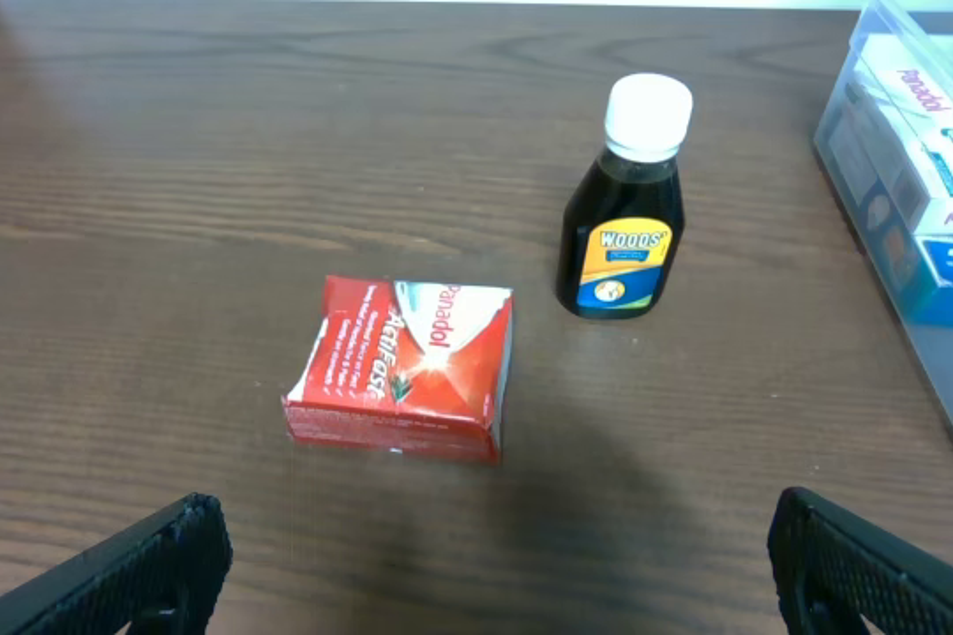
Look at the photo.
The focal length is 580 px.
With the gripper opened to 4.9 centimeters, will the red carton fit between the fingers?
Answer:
no
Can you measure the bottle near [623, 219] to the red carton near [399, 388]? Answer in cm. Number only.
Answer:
11.3
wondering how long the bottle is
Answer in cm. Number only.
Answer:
11.2
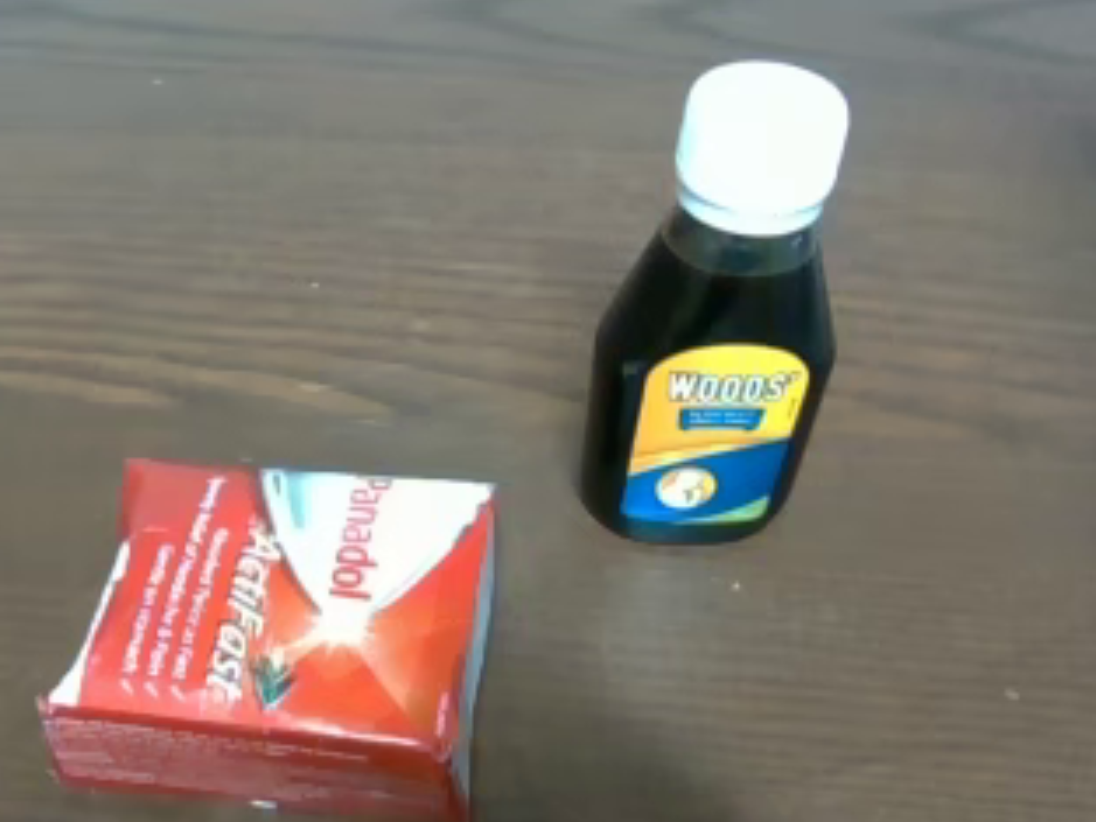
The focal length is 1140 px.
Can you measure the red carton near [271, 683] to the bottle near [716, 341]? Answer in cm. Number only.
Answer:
11.4
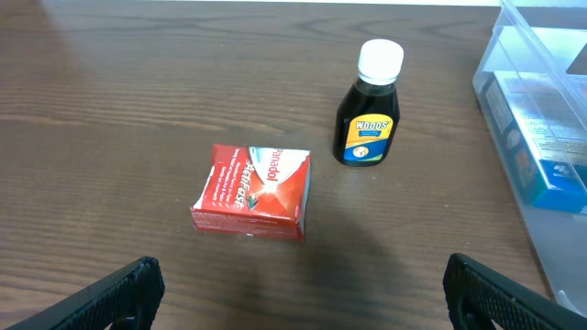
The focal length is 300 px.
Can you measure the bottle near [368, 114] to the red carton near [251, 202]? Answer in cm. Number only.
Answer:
11.3
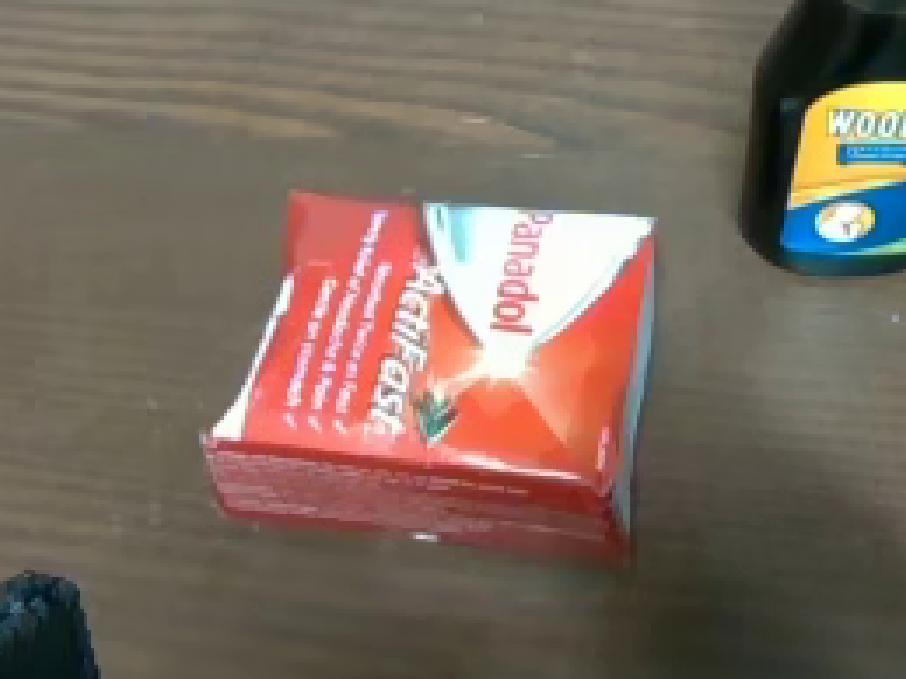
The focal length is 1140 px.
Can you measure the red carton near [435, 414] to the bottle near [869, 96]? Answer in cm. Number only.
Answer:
11.2
